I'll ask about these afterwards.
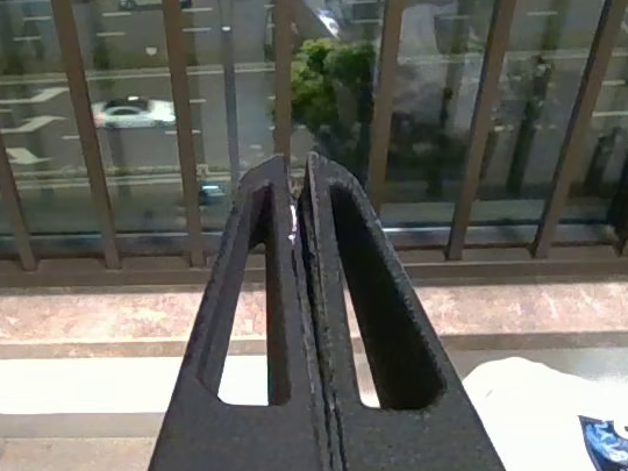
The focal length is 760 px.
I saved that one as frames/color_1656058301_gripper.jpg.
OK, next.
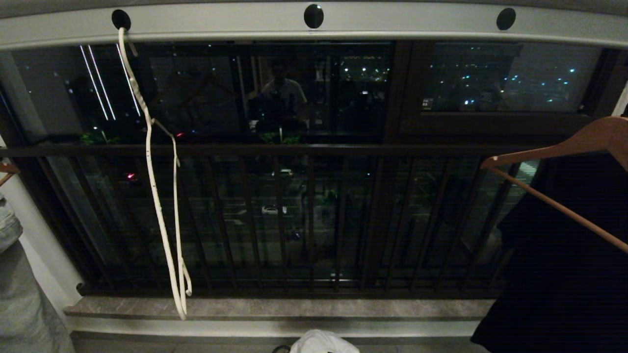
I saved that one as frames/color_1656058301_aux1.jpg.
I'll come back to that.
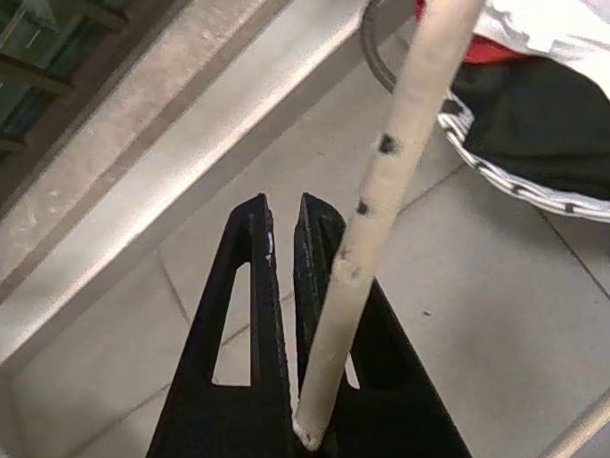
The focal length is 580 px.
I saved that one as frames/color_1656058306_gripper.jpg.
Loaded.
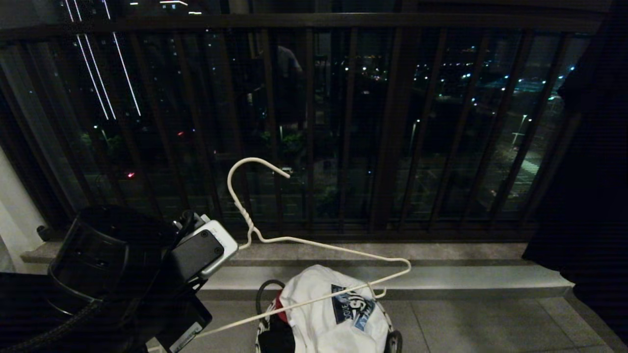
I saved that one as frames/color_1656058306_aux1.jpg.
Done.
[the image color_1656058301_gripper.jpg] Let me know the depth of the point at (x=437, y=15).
I'd estimate 0.907 m.
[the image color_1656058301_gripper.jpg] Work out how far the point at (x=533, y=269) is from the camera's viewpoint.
It's 1.183 m away.
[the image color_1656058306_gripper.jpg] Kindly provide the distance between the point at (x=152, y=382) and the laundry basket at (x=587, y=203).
It comes to 0.889 m.
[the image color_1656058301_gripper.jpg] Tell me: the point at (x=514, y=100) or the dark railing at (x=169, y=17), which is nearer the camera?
The closer one is the dark railing at (x=169, y=17).
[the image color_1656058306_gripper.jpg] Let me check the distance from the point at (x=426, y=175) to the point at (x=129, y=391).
Just about 0.726 m.
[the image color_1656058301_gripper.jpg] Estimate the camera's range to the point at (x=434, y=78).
Around 0.973 m.
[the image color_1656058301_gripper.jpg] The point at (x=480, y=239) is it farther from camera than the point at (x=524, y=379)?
Yep
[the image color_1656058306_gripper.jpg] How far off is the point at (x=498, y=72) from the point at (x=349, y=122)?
About 0.436 m, straight-line.
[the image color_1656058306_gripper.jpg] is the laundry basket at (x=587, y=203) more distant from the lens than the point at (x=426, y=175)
Nope
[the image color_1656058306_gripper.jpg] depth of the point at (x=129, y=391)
Its depth is about 1.151 m.
